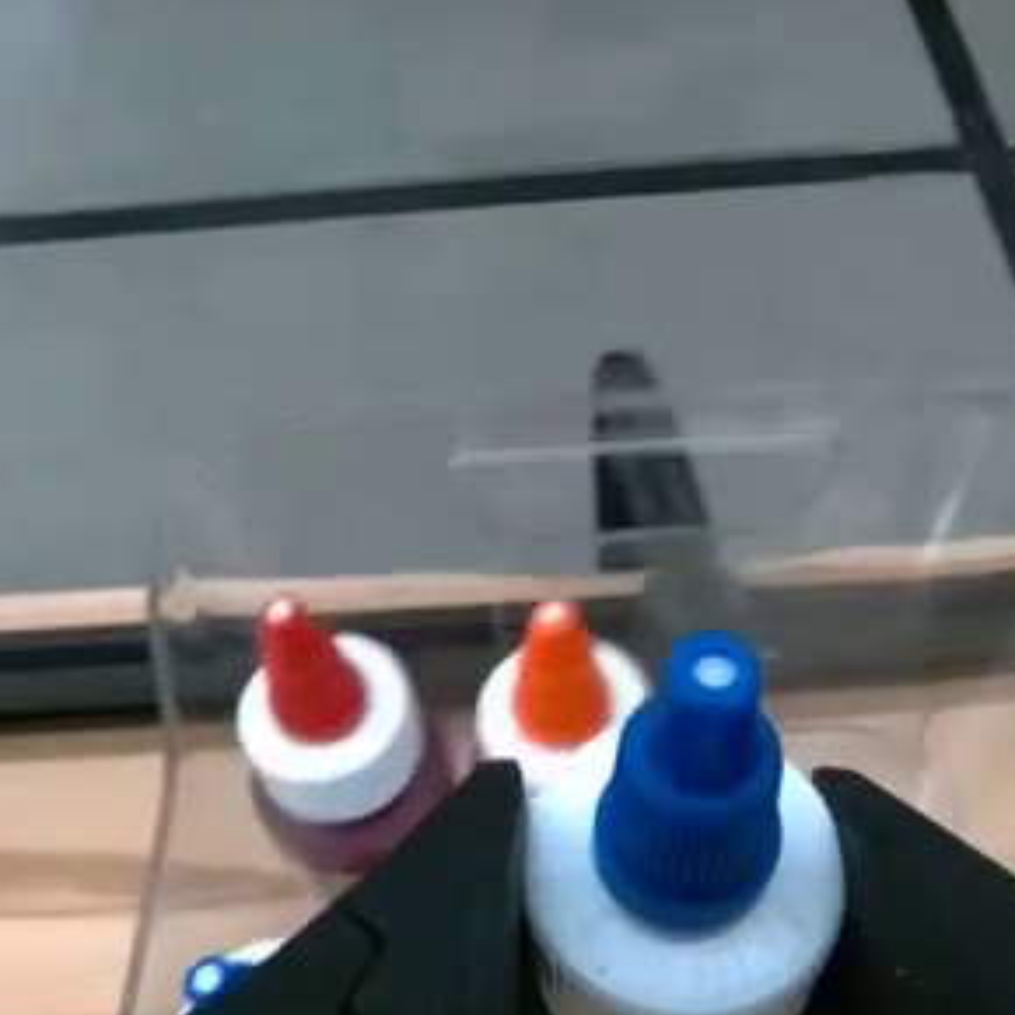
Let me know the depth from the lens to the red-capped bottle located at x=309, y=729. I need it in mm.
roughly 174 millimetres
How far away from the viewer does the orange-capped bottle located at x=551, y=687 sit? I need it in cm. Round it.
roughly 16 centimetres
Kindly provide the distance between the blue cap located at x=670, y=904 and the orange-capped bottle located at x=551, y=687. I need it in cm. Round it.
roughly 8 centimetres
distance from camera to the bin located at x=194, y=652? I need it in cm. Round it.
roughly 29 centimetres
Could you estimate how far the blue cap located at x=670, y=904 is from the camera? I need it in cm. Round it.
roughly 9 centimetres
